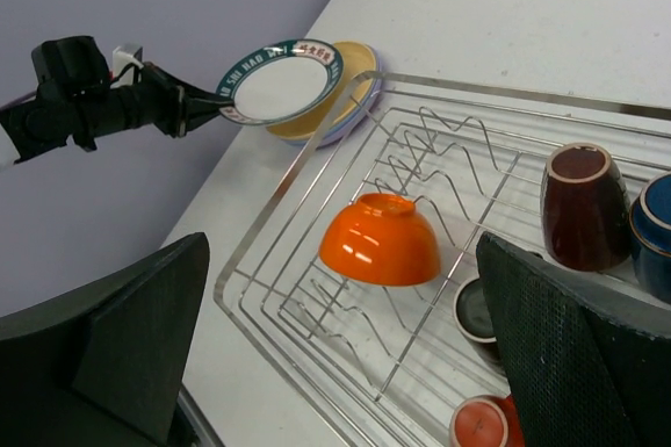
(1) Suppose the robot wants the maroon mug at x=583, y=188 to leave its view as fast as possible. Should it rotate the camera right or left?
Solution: left
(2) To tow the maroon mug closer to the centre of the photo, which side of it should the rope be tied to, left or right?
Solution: left
